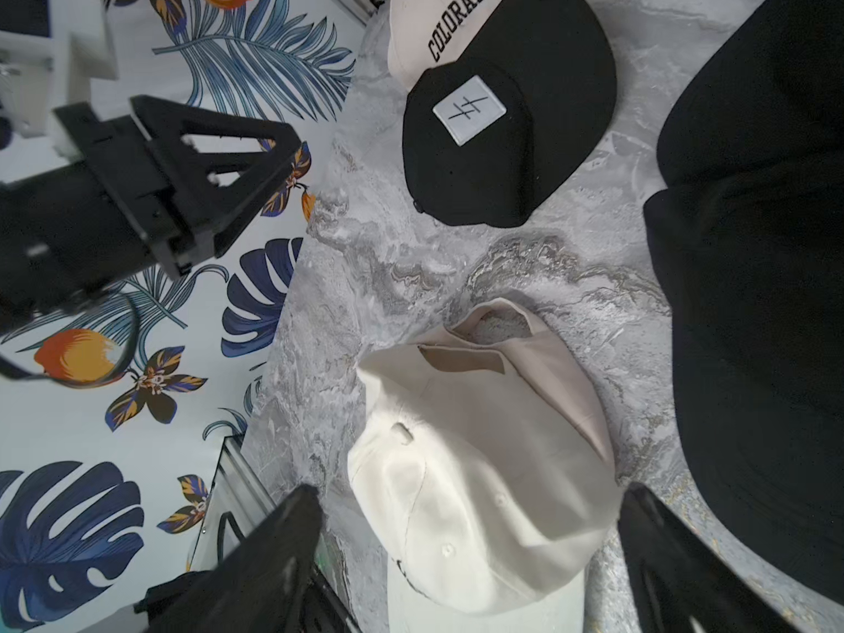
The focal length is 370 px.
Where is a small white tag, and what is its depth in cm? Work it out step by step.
Position in the image: (471, 106)
Endpoints: (446, 127), (492, 92)
Apparent size = sqrt((492 - 446)^2 + (127 - 92)^2) = 58 px
Actual size: about 4.9 cm
Distance = focal length * actual size / apparent size = 370 * 4.9 / 58 = 31.3 cm
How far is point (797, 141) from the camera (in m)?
0.218
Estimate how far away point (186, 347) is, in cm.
55.5
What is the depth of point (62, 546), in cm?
49.7
